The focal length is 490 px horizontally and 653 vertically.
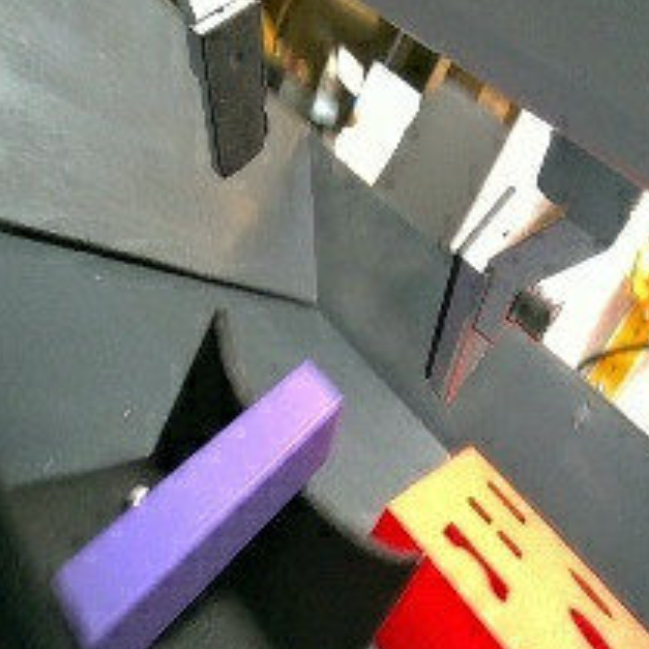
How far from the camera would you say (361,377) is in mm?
582

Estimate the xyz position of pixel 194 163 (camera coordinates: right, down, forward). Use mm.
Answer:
(-127, -118, 472)

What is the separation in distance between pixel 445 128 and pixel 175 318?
1.592ft

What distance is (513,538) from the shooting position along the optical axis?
0.342 meters

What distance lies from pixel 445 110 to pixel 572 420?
36.7 centimetres

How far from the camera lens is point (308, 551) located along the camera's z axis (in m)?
0.193

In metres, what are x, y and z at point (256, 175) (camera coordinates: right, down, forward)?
(-0.081, -0.131, 0.571)

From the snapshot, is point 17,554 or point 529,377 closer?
point 17,554

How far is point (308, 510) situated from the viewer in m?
0.194

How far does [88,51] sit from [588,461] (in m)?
0.571

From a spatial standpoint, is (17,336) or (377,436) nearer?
(17,336)

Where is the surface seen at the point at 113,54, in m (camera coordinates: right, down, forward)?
(-0.176, -0.169, 0.399)

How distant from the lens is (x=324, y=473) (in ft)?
1.160

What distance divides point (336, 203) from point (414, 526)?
484mm

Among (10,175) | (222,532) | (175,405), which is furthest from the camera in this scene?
(10,175)

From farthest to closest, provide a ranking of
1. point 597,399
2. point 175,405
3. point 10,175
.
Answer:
1. point 597,399
2. point 10,175
3. point 175,405

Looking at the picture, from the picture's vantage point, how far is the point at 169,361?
12.74 inches

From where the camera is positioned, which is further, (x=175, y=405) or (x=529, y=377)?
(x=529, y=377)

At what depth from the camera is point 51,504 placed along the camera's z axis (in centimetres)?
17.9

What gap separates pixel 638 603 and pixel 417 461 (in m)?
0.249

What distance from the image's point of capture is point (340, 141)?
74.4 centimetres

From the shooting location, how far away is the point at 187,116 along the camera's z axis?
1.552 feet

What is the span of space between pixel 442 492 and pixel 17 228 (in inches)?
12.10
